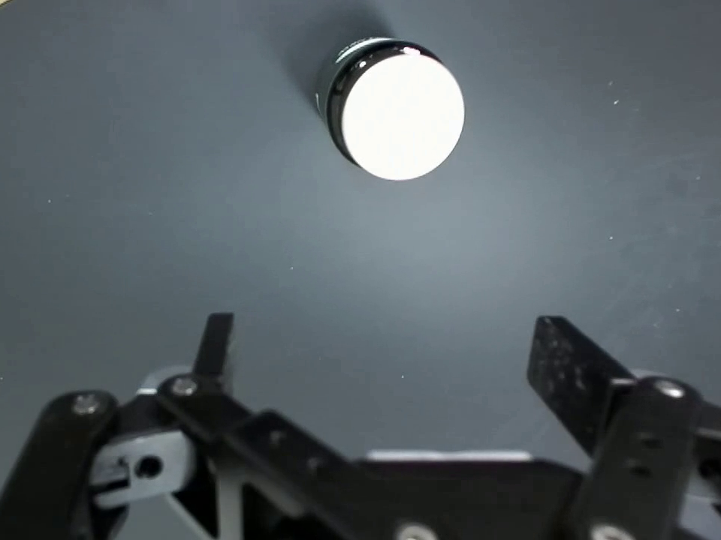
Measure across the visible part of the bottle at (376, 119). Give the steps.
Physical span ≈ 5.8 cm
Edges: (342, 154), (438, 58)
Span in pixels = sqrt((438 - 342)^2 + (154 - 58)^2) = 136 px
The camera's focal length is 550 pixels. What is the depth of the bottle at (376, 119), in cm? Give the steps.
Distance from the camera = focal length * physical span / span in pixels = 550 * 5.8 / 136 = 23.5 cm
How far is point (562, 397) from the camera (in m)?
0.142
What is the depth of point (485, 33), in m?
0.341
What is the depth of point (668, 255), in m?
0.403
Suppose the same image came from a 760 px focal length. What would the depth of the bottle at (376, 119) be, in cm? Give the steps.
Distance from the camera = focal length * physical span / span in pixels = 760 * 5.8 / 136 = 32.4 cm
